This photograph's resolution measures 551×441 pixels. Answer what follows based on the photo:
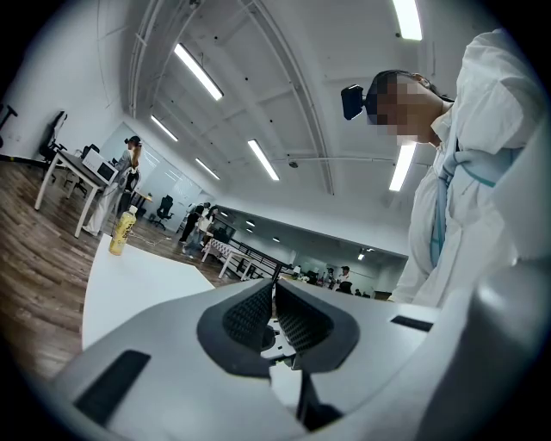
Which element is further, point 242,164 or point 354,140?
point 242,164

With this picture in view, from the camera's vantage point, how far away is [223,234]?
3.709 metres

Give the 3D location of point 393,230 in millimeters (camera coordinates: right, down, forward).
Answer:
(2825, 281, 2485)

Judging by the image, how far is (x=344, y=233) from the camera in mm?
3061

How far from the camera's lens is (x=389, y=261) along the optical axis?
4.014 meters

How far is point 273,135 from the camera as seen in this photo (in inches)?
110.55

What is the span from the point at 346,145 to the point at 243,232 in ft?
16.445

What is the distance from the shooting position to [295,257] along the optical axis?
16.107 feet

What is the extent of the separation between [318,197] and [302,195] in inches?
21.07

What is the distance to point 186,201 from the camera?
187.17 inches

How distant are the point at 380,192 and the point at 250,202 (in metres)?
4.247

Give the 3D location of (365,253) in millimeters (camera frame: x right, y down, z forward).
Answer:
(3605, 1396, 4495)

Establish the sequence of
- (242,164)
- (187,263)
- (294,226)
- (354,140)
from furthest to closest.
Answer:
(242,164) > (294,226) > (187,263) > (354,140)

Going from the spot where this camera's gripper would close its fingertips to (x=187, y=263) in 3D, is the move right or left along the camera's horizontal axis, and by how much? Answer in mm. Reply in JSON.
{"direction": "left", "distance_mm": 1939}

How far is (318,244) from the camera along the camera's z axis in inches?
189.07

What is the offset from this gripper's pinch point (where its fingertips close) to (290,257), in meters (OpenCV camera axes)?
(0.592, 1.458, 4.755)

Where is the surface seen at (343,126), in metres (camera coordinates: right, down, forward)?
(1.211, -1.628, 1.847)

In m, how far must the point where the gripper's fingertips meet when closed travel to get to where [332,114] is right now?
2.640

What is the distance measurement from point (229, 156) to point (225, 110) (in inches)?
73.82

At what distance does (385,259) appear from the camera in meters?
4.126

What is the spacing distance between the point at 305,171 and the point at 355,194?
1536 millimetres

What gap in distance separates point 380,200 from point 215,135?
523.2cm

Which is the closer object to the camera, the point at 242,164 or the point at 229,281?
the point at 229,281

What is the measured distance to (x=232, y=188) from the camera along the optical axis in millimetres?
5912

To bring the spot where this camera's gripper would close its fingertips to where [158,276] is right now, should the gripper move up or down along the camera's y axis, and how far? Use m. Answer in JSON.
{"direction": "down", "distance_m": 0.197}

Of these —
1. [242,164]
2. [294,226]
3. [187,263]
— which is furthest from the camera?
[242,164]

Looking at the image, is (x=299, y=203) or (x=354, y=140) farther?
(x=299, y=203)
